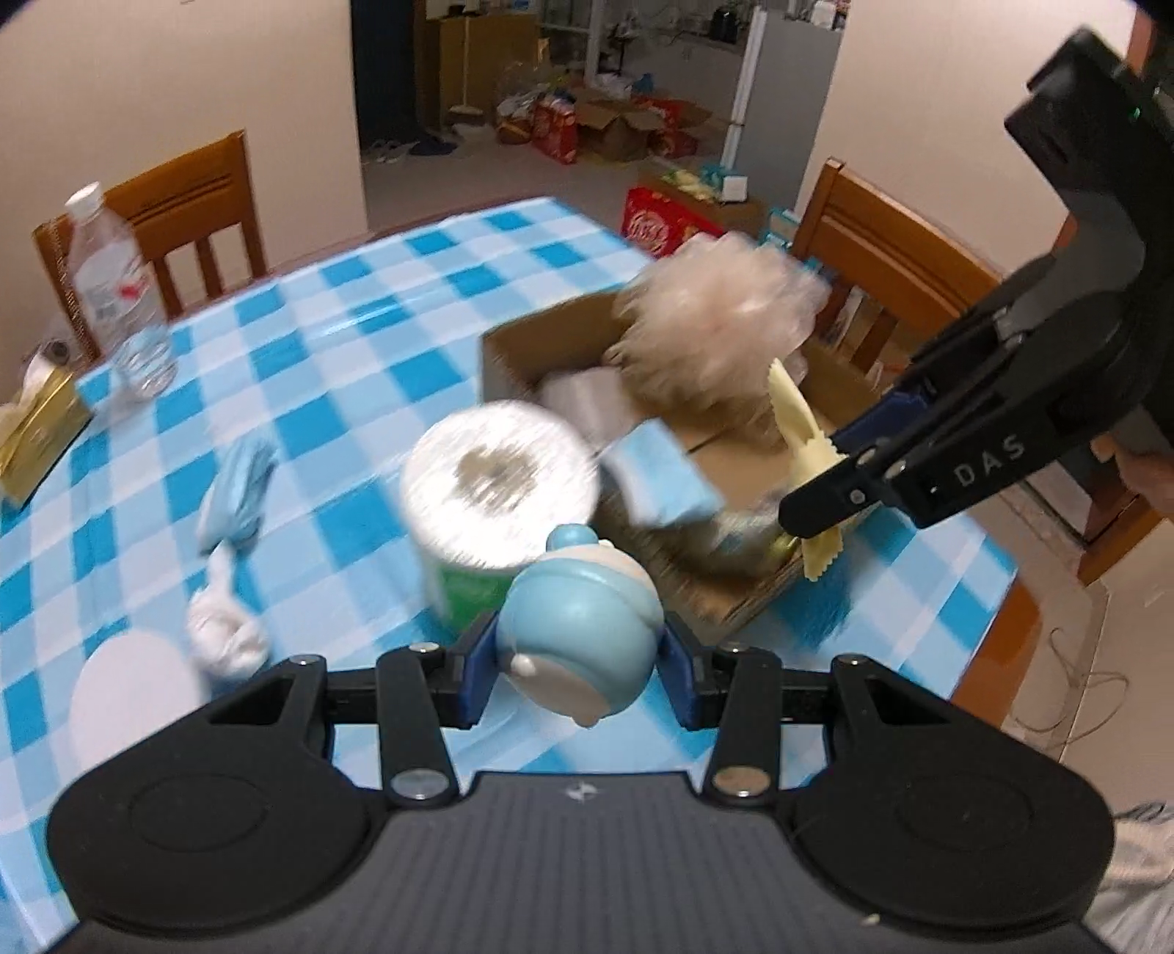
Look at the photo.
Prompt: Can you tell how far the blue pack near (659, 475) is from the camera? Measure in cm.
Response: 31.9 cm

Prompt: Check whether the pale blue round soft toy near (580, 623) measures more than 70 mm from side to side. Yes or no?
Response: no

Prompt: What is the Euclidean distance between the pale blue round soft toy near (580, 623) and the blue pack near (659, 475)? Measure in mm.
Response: 207 mm

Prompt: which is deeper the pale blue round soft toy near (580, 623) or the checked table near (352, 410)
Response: the checked table

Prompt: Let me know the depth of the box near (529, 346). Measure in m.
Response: 0.403 m

